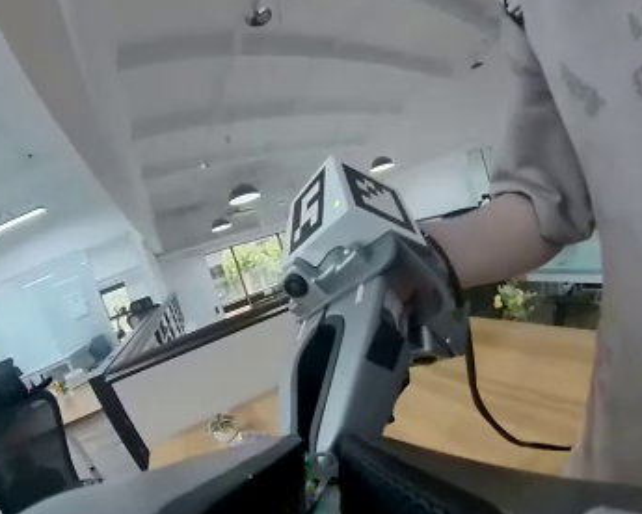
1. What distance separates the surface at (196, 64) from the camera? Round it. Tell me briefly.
Estimated at 314 cm.
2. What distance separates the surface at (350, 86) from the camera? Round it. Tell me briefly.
Estimated at 473 cm.
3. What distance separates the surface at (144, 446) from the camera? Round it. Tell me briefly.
Estimated at 74 cm.
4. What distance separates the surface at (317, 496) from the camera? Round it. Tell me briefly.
Estimated at 9 cm.
